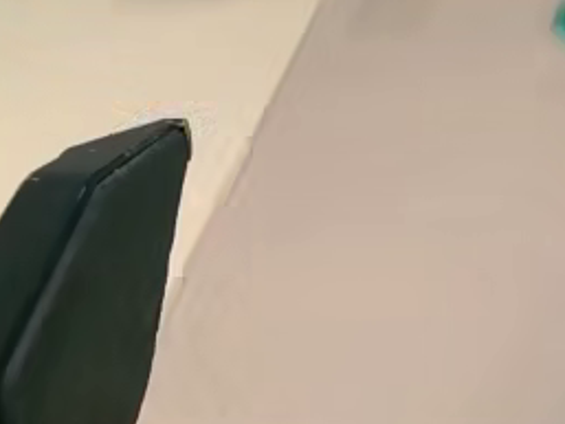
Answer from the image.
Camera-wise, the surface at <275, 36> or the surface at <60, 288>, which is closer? The surface at <60, 288>.
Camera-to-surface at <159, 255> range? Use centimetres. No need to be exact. 10 centimetres.
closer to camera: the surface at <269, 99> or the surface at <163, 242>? The surface at <163, 242>.
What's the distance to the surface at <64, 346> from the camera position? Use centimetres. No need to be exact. 7 centimetres.
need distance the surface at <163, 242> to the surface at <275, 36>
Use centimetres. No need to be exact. 53 centimetres.
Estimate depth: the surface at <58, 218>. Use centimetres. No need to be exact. 8 centimetres.
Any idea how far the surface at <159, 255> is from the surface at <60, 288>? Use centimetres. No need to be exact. 3 centimetres.
